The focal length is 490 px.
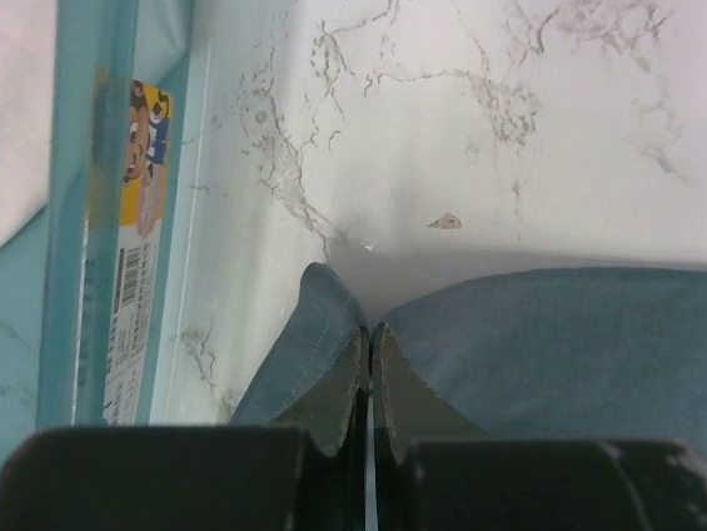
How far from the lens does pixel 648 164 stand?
16.2 centimetres

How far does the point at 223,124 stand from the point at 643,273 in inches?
6.38

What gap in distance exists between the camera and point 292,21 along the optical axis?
176 mm

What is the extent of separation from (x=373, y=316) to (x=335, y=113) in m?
0.08

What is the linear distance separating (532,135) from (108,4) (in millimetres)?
129

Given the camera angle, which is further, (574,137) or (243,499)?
(574,137)

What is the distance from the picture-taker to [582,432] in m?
0.18

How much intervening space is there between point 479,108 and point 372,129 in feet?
0.13

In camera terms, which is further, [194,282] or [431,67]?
[194,282]

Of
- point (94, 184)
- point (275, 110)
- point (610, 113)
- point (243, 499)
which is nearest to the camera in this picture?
point (243, 499)

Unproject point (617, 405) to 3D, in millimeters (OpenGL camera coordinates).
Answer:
(99, -52, -176)

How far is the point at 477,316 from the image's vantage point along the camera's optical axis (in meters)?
0.18

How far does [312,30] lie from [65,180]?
104 millimetres

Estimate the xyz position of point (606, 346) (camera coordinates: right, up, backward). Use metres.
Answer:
(0.093, -0.030, -0.174)

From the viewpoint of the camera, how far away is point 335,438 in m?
0.07

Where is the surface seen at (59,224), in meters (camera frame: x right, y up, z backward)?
(-0.065, 0.009, -0.111)

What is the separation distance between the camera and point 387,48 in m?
0.17

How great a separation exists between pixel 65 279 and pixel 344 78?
11.1cm

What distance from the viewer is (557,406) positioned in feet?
0.60

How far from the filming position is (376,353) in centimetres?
12.0

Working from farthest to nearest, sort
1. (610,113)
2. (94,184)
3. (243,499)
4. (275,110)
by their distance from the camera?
(275,110) > (610,113) > (94,184) > (243,499)

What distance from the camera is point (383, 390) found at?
9.6 cm

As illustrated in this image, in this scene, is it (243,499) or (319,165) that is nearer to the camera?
(243,499)
